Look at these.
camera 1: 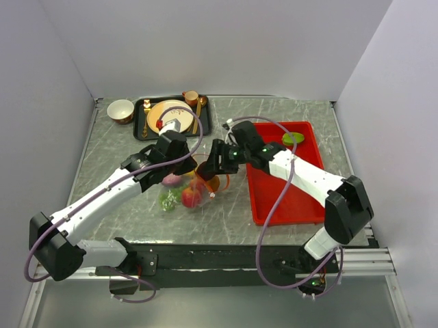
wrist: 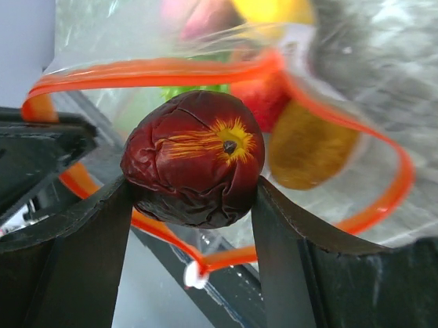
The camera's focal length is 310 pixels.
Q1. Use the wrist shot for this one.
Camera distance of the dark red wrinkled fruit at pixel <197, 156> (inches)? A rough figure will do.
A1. 5 inches

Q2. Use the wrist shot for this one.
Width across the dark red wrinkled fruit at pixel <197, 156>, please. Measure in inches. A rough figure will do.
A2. 2 inches

